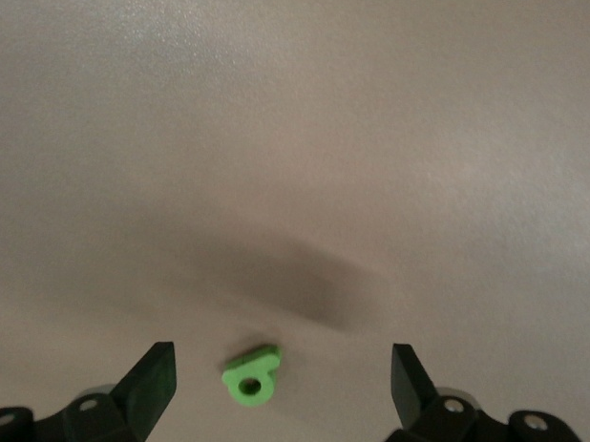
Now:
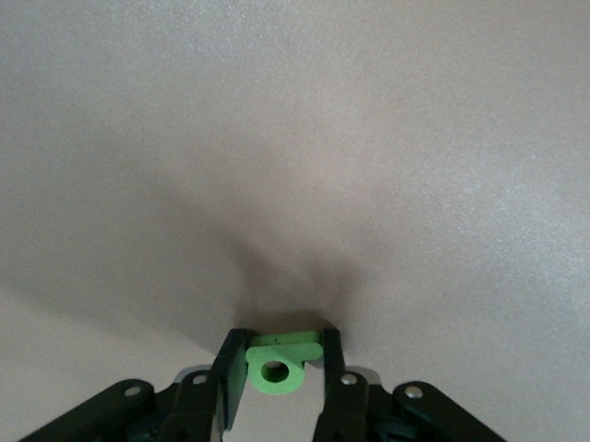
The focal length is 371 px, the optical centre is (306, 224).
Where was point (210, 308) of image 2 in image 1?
[205, 345]
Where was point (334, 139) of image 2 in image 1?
[268, 195]
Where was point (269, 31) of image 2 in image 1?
[199, 125]
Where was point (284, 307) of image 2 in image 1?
[262, 333]
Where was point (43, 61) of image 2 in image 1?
[40, 183]
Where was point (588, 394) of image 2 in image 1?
[531, 356]
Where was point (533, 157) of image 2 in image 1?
[427, 174]
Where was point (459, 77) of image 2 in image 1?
[352, 127]
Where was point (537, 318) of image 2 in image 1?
[470, 301]
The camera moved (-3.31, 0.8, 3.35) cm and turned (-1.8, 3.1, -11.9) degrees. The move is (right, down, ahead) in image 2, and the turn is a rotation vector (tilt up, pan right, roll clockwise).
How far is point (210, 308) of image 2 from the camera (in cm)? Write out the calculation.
In image 1: (205, 345)
Lens distortion: small
Without the rotation = (205, 345) rotated by (1.8, -3.1, 11.9) degrees = (162, 309)
Disparity in x = 162 − 210 = -48 px
Pixels from centre = 162 − 306 = -144 px
Depth = (focal length × move right − pixels from centre × move ahead) / disparity = (371 × (-3.31) − (-144) × 3.35) / (-48) = (-1228.01 − (-482.4)) / (-48) = -745.61 / (-48) = 15.5 cm
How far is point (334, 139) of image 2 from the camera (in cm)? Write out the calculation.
In image 1: (268, 195)
Lens distortion: small
Without the rotation = (268, 195) rotated by (1.8, -3.1, 11.9) degrees = (256, 174)
Disparity in x = 256 − 334 = -78 px
Pixels from centre = 256 − 306 = -50 px
Depth = (focal length × move right − pixels from centre × move ahead) / disparity = (371 × (-3.31) − (-50) × 3.35) / (-78) = (-1228.01 − (-167.5)) / (-78) = -1060.51 / (-78) = 13.6 cm
